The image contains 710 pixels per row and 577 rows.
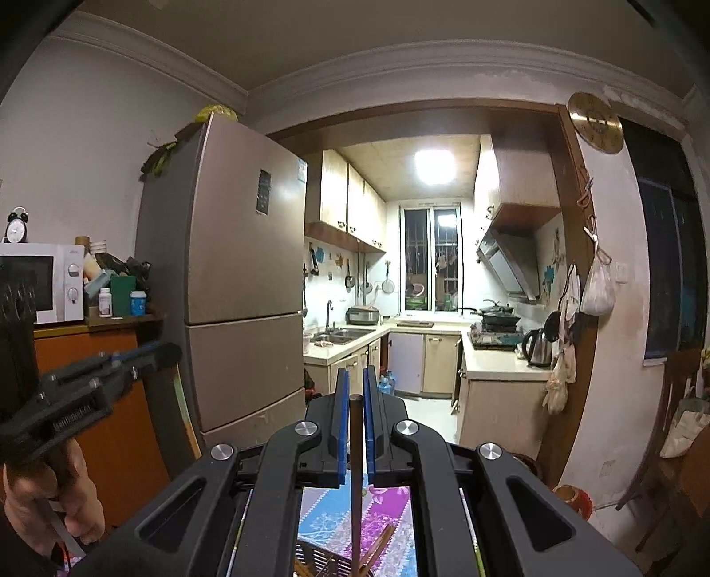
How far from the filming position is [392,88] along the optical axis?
108.6 cm

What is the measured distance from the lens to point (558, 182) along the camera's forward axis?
103.5 cm

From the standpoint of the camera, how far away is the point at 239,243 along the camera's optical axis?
839 mm

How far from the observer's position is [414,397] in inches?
112.19

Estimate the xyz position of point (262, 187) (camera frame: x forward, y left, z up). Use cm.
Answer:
(90.6, 33.5, 42.4)

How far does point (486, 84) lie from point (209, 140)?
1275 mm

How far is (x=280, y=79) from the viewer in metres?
1.268

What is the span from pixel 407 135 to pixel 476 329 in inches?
59.90

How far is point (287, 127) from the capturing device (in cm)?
132.1

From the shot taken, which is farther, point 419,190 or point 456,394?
point 419,190

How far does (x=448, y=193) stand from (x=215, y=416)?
3.137 m

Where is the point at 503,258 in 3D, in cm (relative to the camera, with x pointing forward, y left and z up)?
(189.4, -117.6, 35.0)

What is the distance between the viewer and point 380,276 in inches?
132.97

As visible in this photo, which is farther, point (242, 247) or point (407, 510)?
point (242, 247)

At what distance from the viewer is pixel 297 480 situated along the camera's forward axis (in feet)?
0.220

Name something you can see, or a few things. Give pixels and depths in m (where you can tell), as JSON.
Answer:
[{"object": "orange cabinet", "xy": [124, 451]}, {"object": "kettle", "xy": [539, 346], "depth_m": 1.262}, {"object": "tall fridge", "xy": [239, 274], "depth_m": 0.847}, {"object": "microwave", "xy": [41, 284]}, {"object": "dark slotted rack", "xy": [320, 559]}]

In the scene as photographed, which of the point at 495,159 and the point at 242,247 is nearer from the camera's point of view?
the point at 242,247

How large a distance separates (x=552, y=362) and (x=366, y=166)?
2.167 m
